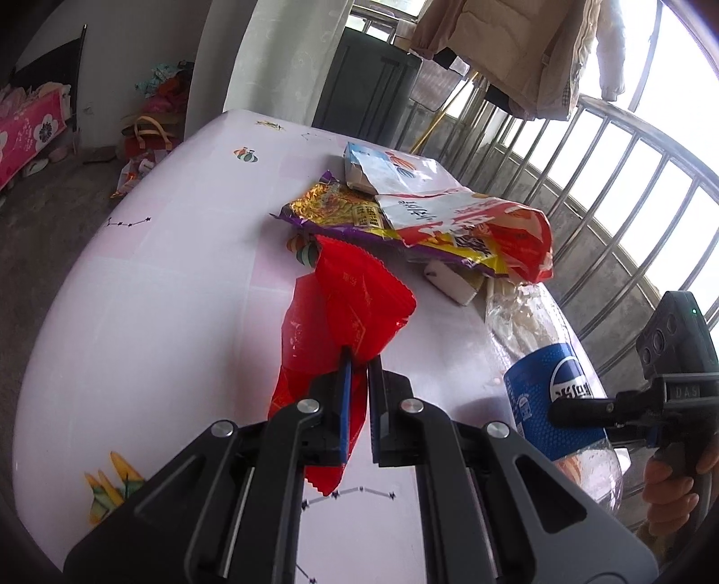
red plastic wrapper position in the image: (351, 310)
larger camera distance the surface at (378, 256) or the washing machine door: can't see any washing machine door
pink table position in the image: (157, 270)
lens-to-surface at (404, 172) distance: 508 millimeters
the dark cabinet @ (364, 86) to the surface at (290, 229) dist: 912 millimeters
